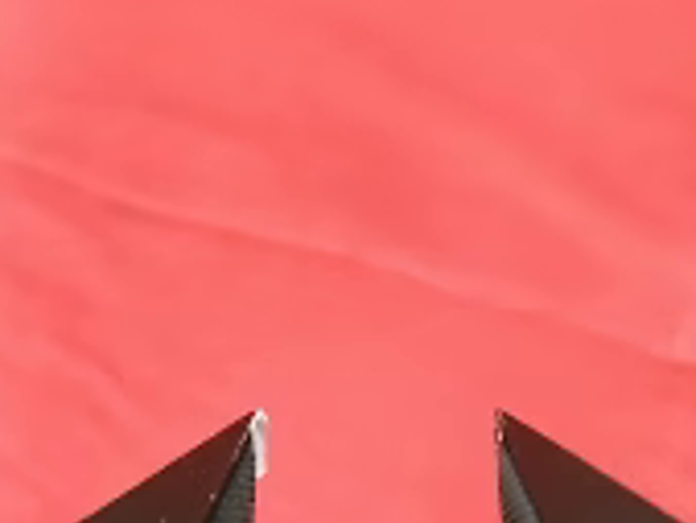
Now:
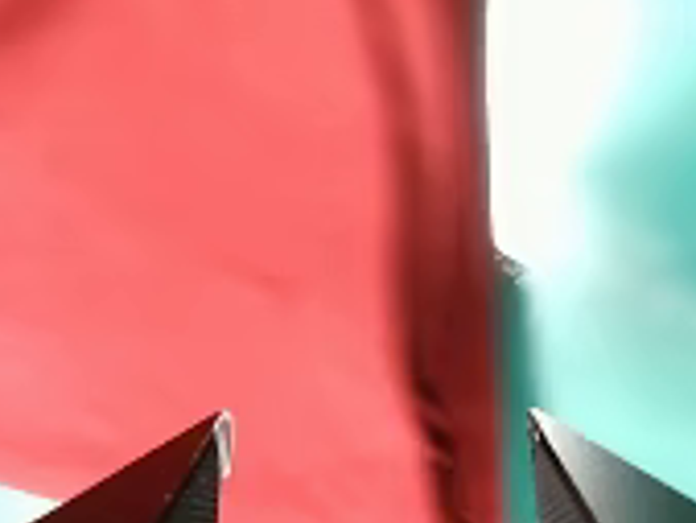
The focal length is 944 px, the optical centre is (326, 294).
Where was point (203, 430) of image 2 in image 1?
on the gripper
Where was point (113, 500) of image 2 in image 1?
on the gripper
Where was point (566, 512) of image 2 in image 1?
on the gripper
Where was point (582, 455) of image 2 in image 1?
on the gripper
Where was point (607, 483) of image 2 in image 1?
on the gripper
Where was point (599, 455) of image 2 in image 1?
on the gripper
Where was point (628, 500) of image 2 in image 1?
on the gripper
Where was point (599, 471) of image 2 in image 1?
on the gripper
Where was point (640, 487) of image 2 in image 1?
on the gripper
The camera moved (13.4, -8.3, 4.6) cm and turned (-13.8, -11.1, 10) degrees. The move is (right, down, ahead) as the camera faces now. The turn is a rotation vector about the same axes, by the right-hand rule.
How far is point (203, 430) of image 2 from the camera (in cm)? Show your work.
Match in image 1: it moves with the camera, so can't triangulate
Depth ≈ 15.9 cm
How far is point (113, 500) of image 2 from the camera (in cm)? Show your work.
Match in image 1: it moves with the camera, so can't triangulate
Depth ≈ 13.0 cm
